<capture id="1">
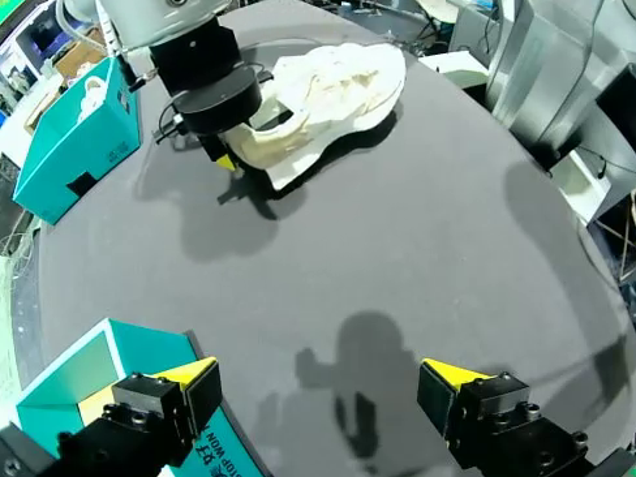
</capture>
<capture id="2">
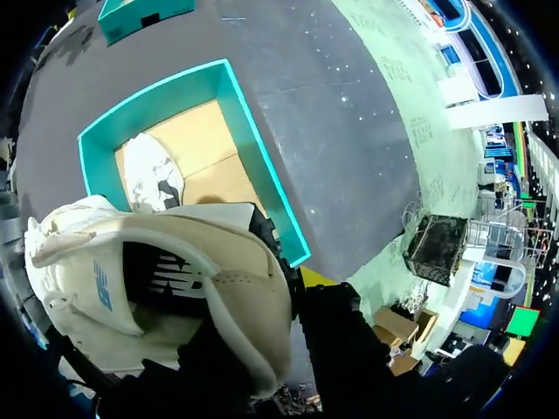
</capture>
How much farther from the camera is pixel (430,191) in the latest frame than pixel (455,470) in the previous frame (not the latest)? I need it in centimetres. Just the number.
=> 177.2
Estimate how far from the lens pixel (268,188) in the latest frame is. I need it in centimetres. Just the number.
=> 31.1
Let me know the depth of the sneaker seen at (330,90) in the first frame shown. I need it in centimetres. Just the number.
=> 31.3
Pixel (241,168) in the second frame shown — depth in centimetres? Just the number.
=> 38.8
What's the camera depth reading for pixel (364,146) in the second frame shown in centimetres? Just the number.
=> 148.5
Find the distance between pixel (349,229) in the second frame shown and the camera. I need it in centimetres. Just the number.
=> 145.1
